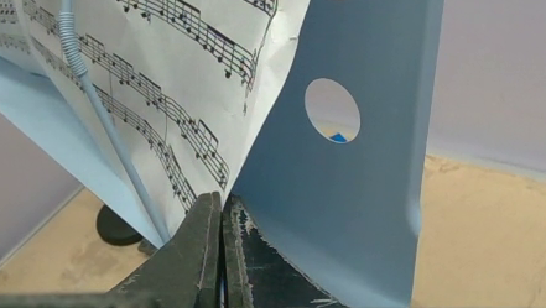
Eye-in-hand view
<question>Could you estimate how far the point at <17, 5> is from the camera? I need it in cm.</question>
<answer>24.3</answer>
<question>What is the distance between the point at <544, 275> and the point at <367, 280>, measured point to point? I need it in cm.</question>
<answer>61.1</answer>
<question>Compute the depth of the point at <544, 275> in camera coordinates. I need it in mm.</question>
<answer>680</answer>
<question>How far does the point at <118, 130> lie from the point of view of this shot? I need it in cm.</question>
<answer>19.0</answer>
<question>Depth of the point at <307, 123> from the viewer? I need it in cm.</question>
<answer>14.5</answer>
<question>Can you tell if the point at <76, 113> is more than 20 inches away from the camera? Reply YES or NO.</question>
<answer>NO</answer>
